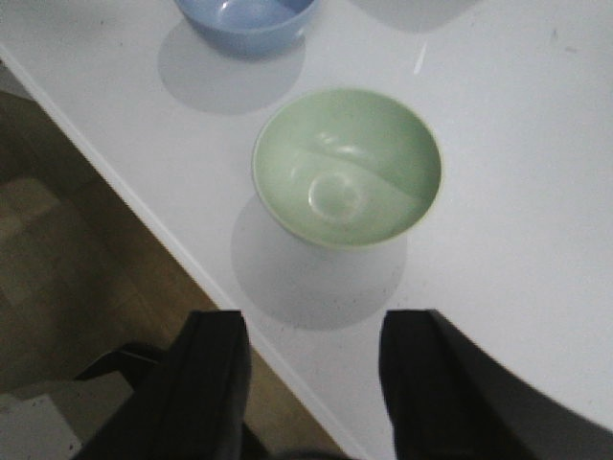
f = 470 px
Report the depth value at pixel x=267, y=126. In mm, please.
331 mm
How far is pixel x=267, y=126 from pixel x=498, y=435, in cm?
28.3 cm
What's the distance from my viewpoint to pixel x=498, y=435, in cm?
7.1 cm
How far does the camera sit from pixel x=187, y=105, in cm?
42.4 cm
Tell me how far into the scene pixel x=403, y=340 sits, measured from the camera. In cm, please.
9.9 cm
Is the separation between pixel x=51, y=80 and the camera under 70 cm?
yes
